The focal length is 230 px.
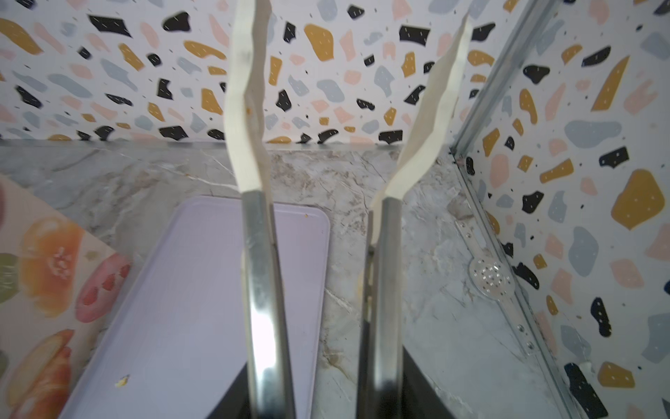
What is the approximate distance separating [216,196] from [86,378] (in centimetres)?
27.7

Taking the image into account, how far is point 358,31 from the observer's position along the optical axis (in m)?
0.393

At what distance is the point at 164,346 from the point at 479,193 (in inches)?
24.45

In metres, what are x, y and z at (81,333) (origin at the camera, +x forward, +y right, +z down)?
(0.285, -0.303, 0.144)

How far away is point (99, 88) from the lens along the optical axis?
1.497 ft

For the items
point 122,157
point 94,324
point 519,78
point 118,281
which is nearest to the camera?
point 94,324

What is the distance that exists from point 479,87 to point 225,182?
1.751 ft

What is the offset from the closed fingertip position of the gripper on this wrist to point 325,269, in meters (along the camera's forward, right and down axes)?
(0.265, -0.006, 0.037)

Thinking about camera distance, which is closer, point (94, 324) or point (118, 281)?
point (94, 324)

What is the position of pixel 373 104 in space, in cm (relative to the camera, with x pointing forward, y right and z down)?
(49.2, 9.1, -20.2)

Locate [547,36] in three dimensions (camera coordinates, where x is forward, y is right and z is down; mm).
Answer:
(366, 340, -251)

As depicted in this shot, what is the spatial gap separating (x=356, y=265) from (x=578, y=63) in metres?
0.412

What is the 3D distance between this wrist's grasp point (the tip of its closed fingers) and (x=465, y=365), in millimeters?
307

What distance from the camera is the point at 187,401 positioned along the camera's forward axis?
0.272 metres

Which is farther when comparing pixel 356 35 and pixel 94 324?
pixel 356 35

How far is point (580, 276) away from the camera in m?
0.325

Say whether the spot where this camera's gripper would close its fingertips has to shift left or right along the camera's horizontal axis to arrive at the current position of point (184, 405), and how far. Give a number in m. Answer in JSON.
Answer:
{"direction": "left", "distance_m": 0.167}

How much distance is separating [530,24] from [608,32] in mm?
108

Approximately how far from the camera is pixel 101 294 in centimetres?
30.7

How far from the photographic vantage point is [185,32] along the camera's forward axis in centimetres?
39.1

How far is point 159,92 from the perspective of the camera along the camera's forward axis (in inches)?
18.36

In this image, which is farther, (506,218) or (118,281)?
(506,218)

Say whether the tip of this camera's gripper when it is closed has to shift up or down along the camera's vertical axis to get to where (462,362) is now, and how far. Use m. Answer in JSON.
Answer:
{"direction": "down", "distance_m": 0.138}

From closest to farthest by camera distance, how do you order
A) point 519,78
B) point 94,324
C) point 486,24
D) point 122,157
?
1. point 94,324
2. point 486,24
3. point 519,78
4. point 122,157

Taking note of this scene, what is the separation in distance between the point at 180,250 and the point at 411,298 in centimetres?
36.7

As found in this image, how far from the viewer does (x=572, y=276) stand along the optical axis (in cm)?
33.5

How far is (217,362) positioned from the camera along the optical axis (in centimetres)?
29.4
